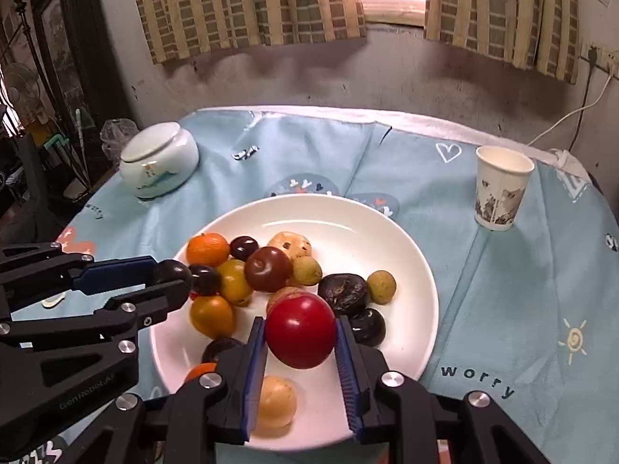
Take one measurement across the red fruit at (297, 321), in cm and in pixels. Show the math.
Real size: about 3.0 cm
Edge pixels: (290, 297), (312, 367)
Size in pixels = sqrt((312 - 290)^2 + (367 - 297)^2) = 73 px
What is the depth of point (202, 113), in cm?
60.5
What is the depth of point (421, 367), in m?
0.181
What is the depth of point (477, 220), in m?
0.296
